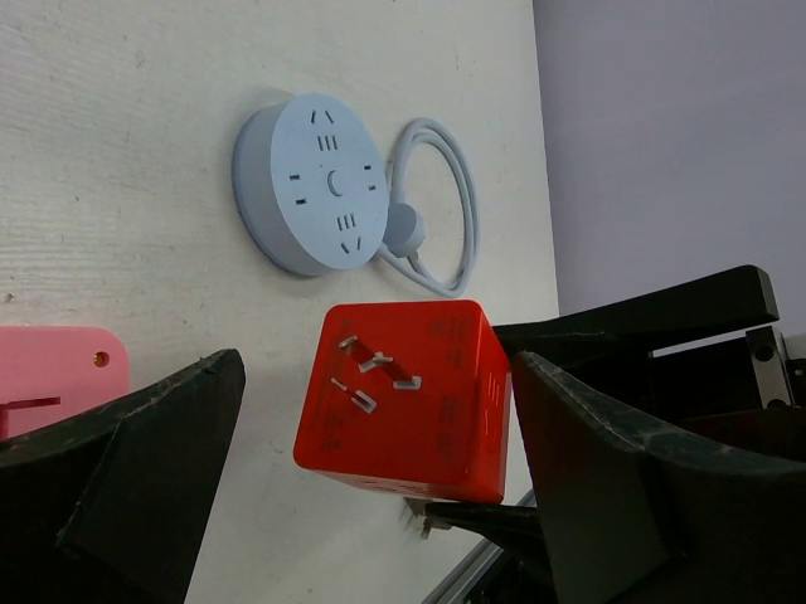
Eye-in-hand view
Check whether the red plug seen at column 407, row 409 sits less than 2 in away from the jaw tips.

yes

